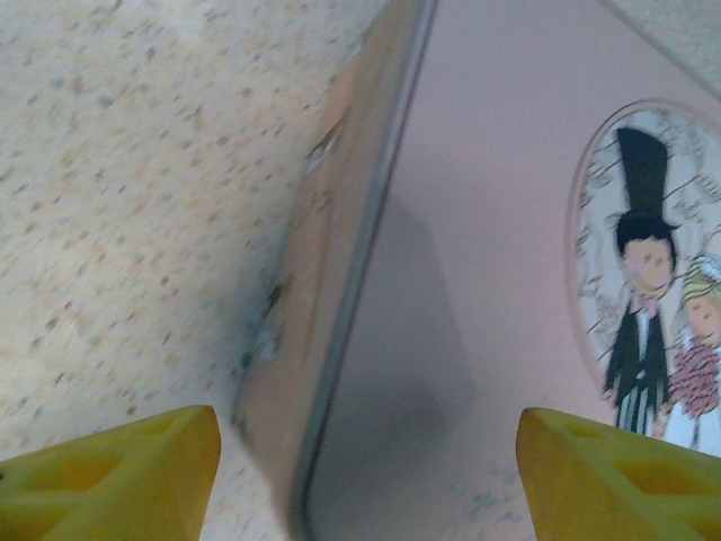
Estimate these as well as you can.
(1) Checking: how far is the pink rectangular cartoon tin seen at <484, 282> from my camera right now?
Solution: 4.4 inches.
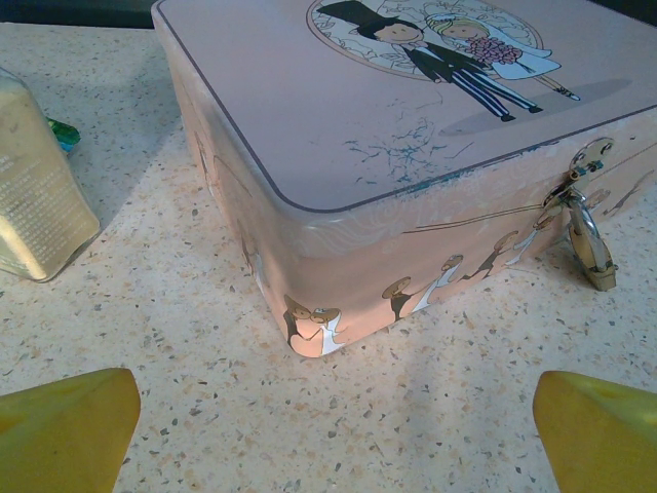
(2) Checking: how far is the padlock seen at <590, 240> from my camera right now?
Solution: 7.2 inches.
